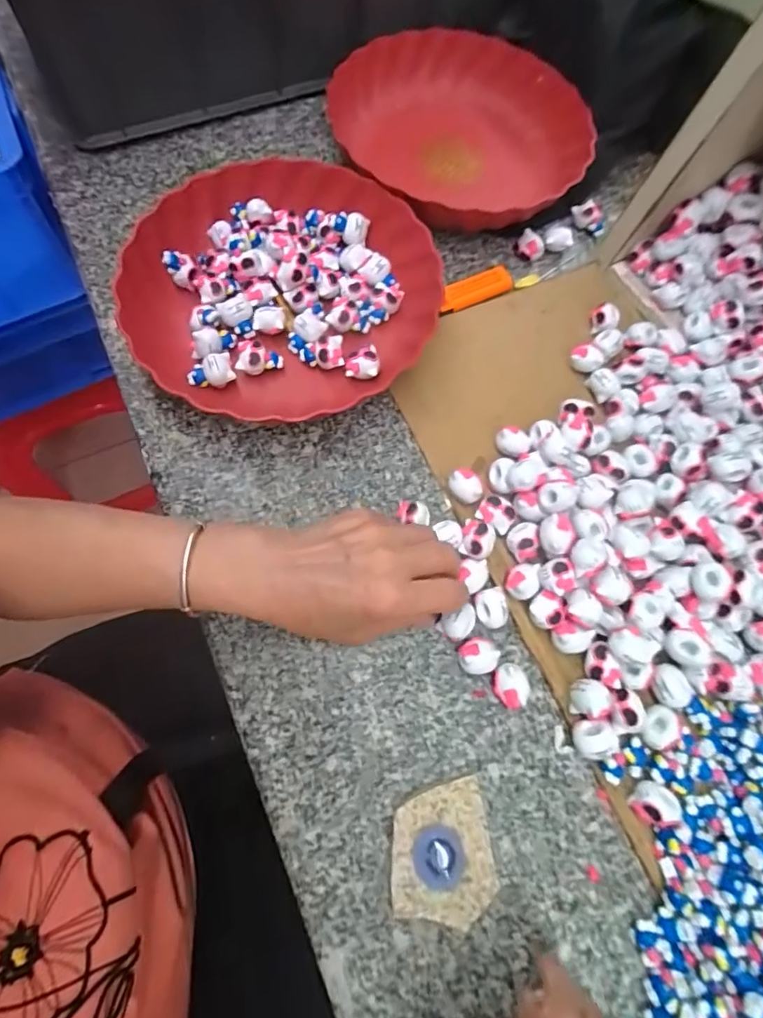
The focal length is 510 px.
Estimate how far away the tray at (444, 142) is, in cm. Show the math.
Opposite edges: (331, 129), (596, 129)
True span ≈ 25.5 cm
Apparent span = 596 - 331 = 265 px
Distance from the camera = focal length · true span / apparent span = 510 · 25.5 / 265 = 49.1 cm
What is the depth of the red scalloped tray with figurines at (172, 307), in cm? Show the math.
Opposite edges: (113, 290), (444, 290)
True span ≈ 26.7 cm
Apparent span = 444 - 113 = 331 px
Distance from the camera = focal length · true span / apparent span = 510 · 26.7 / 331 = 41.1 cm
